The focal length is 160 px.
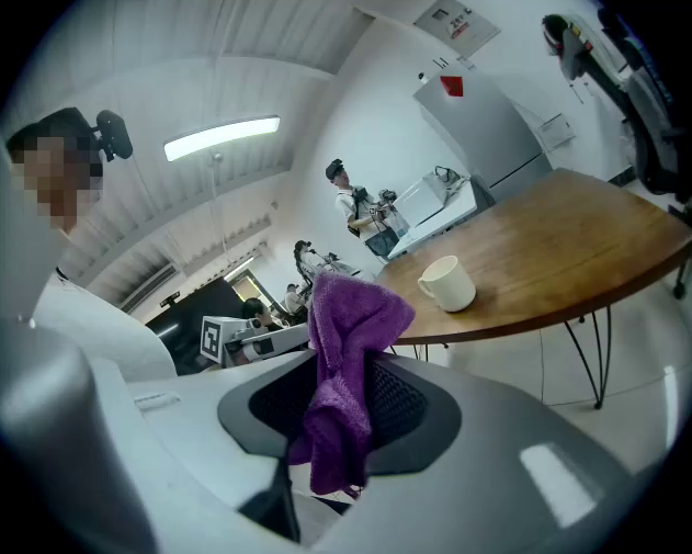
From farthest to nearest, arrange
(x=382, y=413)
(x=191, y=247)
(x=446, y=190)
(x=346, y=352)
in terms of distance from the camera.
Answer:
1. (x=191, y=247)
2. (x=446, y=190)
3. (x=346, y=352)
4. (x=382, y=413)

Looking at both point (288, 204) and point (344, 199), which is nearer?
point (344, 199)

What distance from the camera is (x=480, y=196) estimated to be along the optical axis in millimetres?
1139

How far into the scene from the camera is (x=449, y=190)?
50.41 inches

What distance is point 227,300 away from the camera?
5.829 feet

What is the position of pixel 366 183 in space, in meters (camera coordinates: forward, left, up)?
(2.147, -0.297, 1.320)

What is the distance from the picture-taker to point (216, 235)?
2992mm

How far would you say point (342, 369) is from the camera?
3.74 inches

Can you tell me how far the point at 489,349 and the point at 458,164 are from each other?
1.735m

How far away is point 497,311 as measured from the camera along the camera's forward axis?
0.247 m

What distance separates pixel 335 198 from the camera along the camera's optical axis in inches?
102.33

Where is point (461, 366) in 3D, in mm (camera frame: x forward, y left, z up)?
(859, -731, -575)

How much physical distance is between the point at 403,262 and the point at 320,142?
2.432m

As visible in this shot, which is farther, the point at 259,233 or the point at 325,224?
the point at 259,233

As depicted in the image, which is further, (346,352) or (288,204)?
(288,204)

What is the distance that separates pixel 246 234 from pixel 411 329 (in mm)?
4582

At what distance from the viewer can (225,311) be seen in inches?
67.76

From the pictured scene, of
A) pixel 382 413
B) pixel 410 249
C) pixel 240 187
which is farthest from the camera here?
pixel 240 187

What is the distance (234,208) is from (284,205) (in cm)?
112.3

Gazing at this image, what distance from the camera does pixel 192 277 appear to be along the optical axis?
3050mm

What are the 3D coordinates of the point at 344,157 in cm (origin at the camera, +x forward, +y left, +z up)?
(206.5, 1.3, 171.6)

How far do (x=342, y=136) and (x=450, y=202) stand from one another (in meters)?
1.809

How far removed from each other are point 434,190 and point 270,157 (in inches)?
107.31
